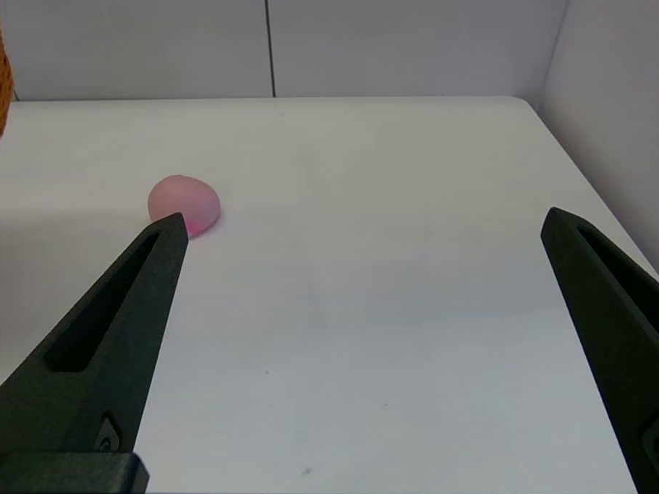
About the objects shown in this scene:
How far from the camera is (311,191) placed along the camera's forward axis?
1.610ft

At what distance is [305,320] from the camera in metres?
0.352

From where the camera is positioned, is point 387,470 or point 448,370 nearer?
point 387,470

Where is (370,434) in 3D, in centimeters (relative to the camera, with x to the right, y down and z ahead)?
(2.5, 11.3, 28.2)

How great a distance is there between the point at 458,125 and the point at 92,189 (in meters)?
0.449

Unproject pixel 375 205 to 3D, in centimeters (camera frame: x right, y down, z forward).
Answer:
(4.6, -4.1, 46.8)

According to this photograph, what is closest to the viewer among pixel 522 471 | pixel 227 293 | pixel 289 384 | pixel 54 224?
pixel 522 471

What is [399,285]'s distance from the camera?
0.380m

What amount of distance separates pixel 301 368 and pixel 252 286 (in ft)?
0.303

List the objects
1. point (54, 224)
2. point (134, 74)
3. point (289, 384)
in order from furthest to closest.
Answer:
1. point (134, 74)
2. point (54, 224)
3. point (289, 384)

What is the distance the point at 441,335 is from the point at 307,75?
45.8cm

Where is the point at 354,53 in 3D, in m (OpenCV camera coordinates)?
(0.034, -0.265, 0.640)

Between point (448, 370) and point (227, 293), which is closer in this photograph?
point (448, 370)

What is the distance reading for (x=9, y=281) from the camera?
0.389 m

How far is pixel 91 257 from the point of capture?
412 millimetres

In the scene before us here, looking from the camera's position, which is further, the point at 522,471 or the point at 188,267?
the point at 188,267

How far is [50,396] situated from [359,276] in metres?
0.327

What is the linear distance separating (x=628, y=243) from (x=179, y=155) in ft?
1.586

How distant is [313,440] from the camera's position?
0.279 metres

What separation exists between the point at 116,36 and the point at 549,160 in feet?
1.909

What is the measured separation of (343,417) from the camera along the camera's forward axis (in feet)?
0.952

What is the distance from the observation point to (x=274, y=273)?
1.287 feet

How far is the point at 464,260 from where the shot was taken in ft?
1.325
